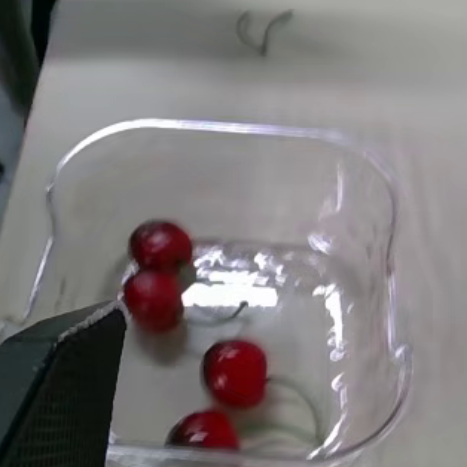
To pick up the cherry @ column 235, row 363, how wide is it across, in centimeters? Reply in plain English.
I'd say 2.9 cm.
Can you tell how far the cherry @ column 235, row 363 is from the camera, in centimeters? Reply in plain English.
I'd say 25.8 cm.
